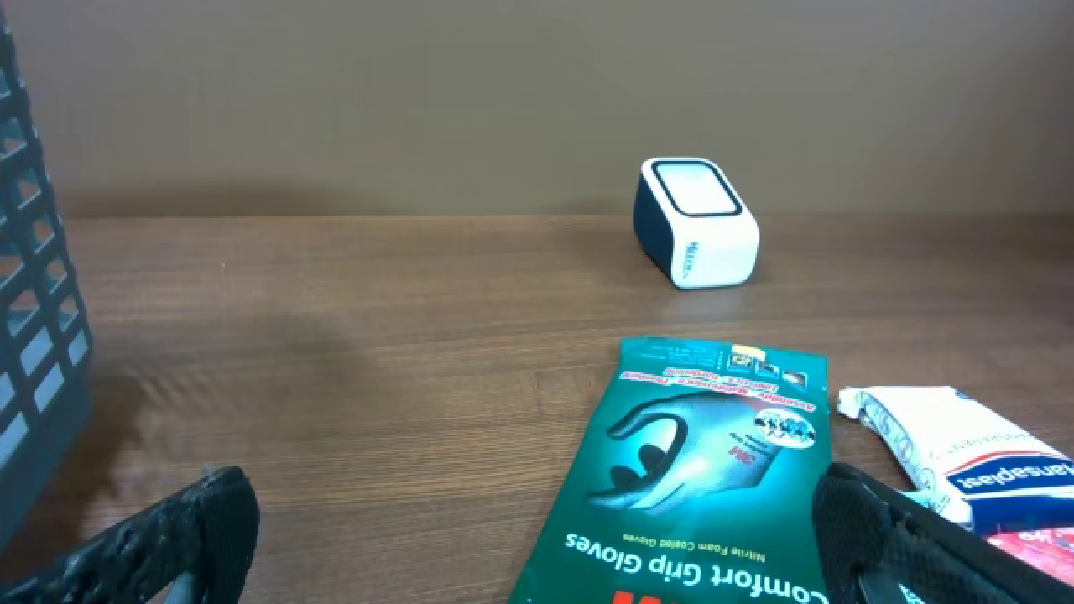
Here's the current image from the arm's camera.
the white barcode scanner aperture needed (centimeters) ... 11.2
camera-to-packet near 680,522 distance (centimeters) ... 25.8
